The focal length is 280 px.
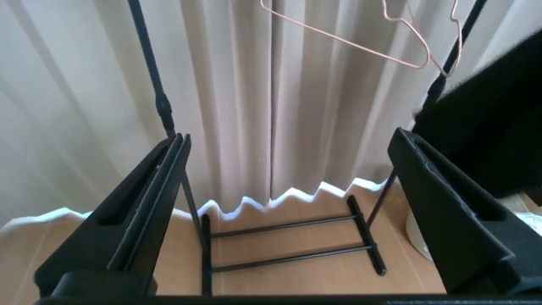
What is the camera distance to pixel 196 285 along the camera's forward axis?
1.167 meters

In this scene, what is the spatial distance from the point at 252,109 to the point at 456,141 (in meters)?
0.638

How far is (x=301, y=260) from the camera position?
4.094 ft

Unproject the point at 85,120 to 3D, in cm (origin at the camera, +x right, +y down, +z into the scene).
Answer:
(-61.6, -10.7, 92.1)

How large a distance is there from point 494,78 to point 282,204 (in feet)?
3.571

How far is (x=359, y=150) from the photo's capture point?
1.258m

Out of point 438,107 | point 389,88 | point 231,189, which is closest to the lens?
point 438,107

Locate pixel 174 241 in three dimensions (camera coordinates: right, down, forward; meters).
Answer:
(-0.444, 0.424, 1.307)

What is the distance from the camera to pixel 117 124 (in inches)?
37.60

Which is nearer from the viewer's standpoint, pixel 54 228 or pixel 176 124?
pixel 176 124

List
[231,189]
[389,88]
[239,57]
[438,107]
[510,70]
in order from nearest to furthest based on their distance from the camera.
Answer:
[510,70], [438,107], [239,57], [389,88], [231,189]

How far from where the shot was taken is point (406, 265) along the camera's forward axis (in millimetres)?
1234

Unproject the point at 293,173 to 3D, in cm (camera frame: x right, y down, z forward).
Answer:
(12.4, 10.3, 138.1)

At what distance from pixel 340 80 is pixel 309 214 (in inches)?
28.01

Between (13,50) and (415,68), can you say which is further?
(415,68)

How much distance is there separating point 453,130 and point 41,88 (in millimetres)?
1129

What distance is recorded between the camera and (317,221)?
1.377 meters

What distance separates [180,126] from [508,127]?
923 millimetres

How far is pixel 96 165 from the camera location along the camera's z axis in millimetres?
1102

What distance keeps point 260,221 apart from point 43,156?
3.095 ft

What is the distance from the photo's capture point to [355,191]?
1519 millimetres

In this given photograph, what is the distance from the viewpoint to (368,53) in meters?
0.947
